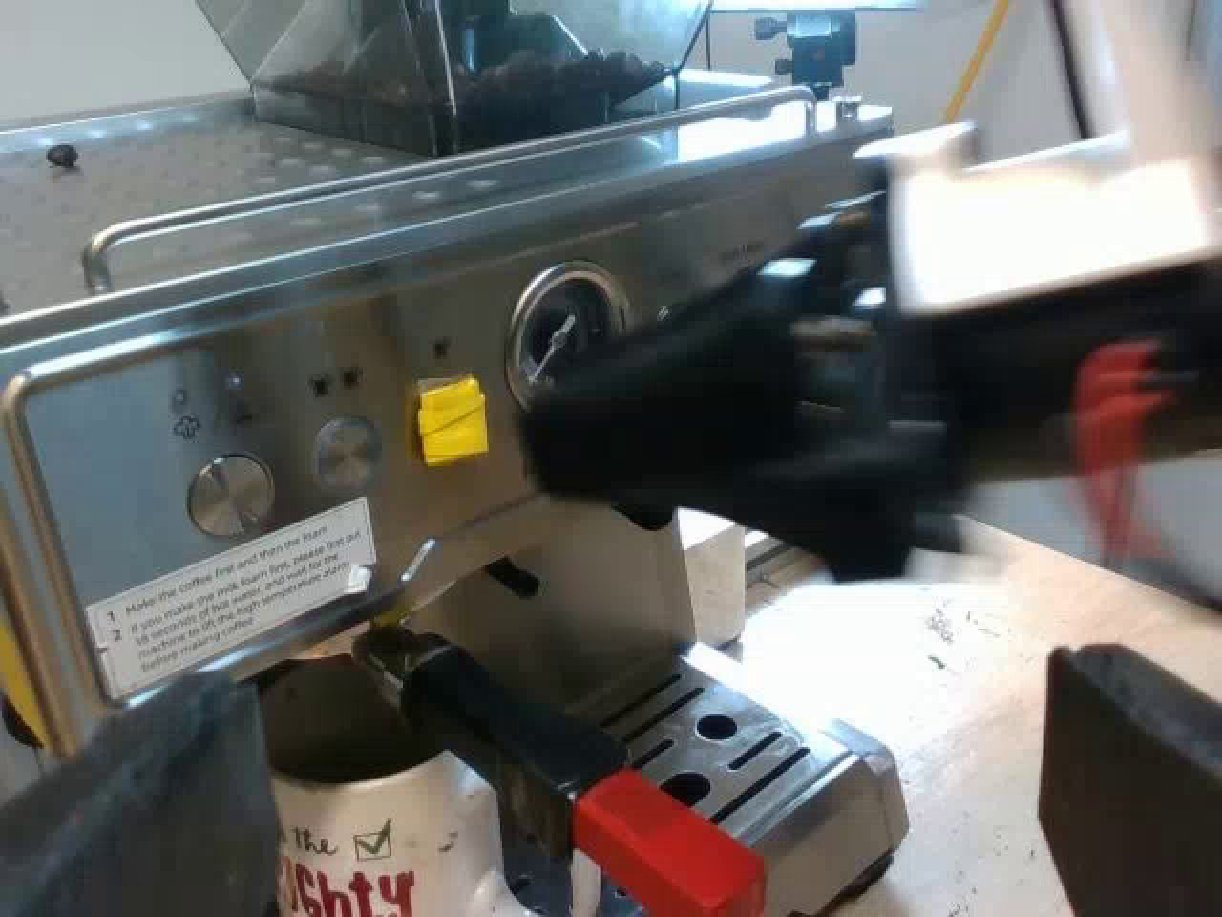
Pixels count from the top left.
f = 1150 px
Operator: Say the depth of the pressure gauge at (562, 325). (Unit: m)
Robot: Roughly 0.324 metres.
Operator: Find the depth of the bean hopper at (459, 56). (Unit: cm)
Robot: Around 35.3 centimetres.
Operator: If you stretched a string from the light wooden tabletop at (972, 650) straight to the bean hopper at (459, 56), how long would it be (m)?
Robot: Just about 0.459 metres.
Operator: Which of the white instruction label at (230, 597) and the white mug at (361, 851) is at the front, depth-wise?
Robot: The white instruction label, by the look of it.
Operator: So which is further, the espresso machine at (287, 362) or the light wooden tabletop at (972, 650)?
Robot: The light wooden tabletop.
